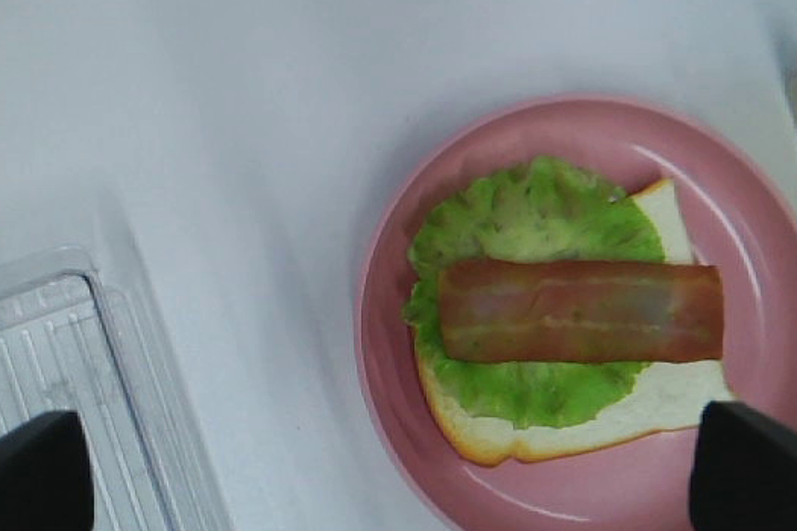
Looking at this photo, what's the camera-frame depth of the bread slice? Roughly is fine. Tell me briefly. Close to 33 cm.
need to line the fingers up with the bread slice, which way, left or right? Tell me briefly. Going by the photo, right.
